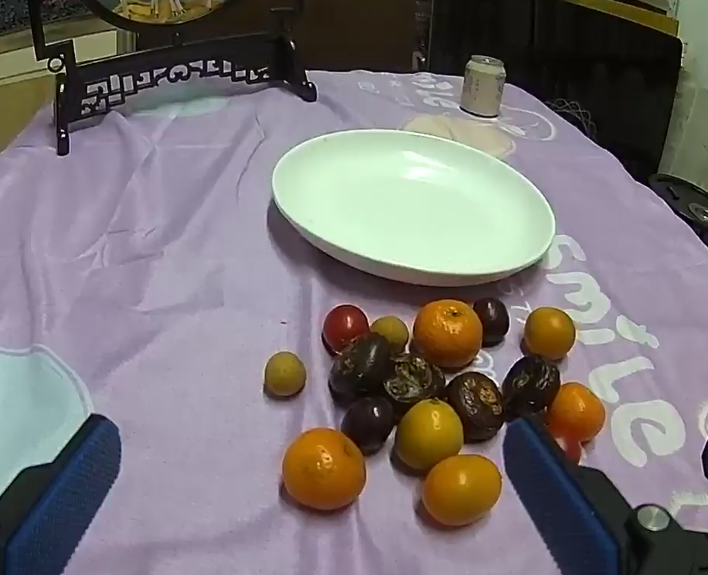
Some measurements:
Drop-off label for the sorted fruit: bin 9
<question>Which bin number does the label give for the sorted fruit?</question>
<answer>The label says the sorted fruit goes in bin 9.</answer>
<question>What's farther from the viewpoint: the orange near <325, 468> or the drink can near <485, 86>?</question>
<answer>Of the pair the orange near <325, 468> and the drink can near <485, 86>, the one farther out is the drink can.</answer>
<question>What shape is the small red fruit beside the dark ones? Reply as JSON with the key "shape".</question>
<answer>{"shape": "round"}</answer>
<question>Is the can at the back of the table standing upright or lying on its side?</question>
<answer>The can is standing upright.</answer>
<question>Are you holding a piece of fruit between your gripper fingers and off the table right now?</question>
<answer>No, the fruits are all resting on the table.</answer>
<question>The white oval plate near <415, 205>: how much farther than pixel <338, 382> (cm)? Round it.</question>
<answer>The white oval plate near <415, 205> is more remote from the camera than pixel <338, 382> by 18 centimetres.</answer>
